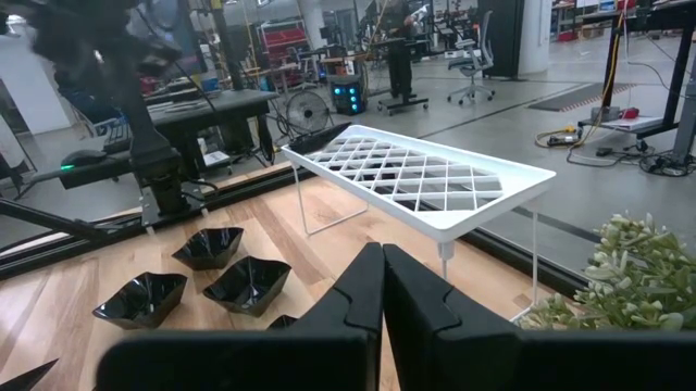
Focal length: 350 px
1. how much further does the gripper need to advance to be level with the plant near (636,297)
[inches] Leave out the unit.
0.7
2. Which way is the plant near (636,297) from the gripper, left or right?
right
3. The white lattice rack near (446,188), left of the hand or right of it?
right
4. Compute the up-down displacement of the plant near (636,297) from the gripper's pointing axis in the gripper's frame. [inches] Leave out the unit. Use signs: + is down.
1.1
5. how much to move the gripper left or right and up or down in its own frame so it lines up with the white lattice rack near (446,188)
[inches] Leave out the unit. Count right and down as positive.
[3.2, 2.1]
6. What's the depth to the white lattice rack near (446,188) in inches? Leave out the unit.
13.1
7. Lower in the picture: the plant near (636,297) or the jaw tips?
the plant near (636,297)
